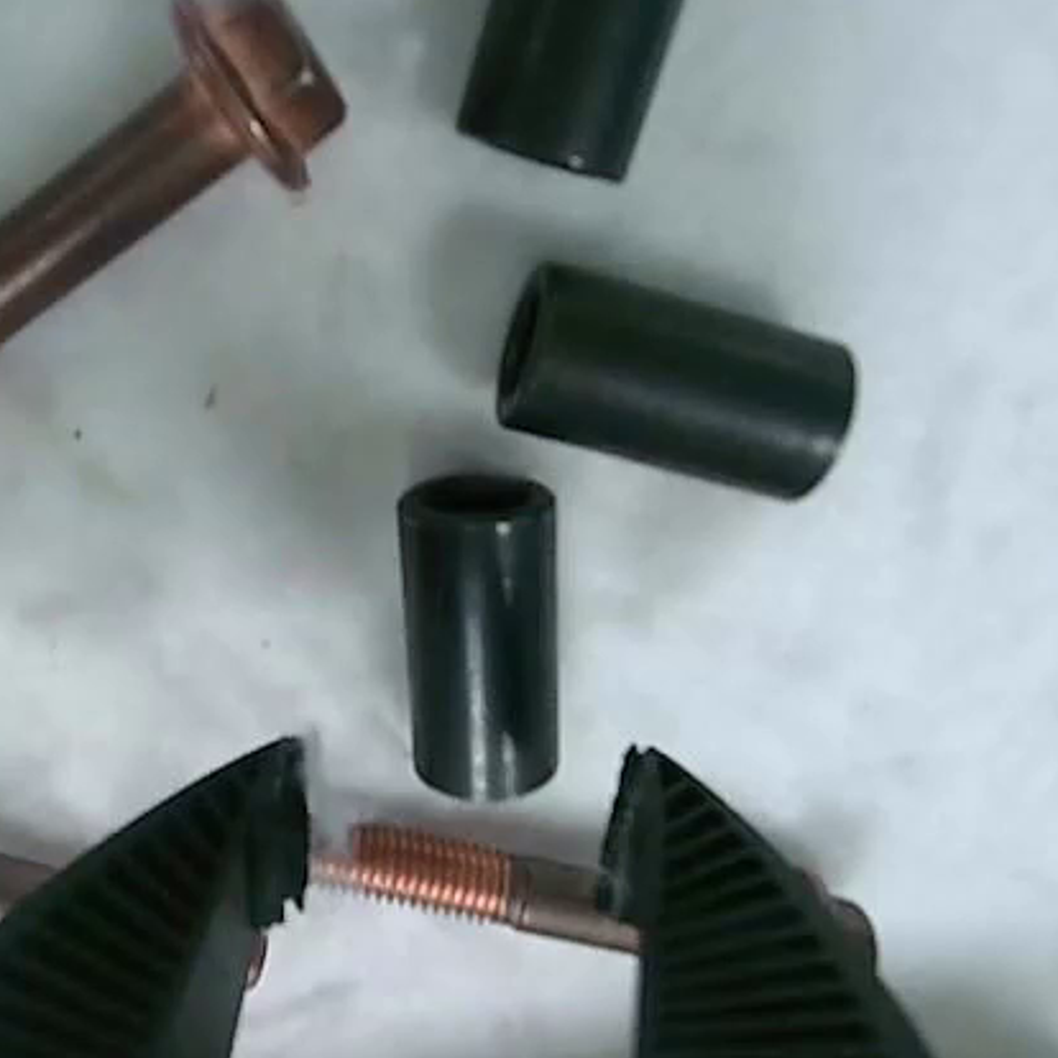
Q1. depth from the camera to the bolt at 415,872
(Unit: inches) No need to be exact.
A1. Somewhere near 6 inches.

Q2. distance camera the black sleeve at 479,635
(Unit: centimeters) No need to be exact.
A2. Maybe 13 centimeters.

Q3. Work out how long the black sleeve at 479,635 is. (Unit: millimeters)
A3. Estimated 38 millimeters.

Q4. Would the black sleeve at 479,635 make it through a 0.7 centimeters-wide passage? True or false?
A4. False

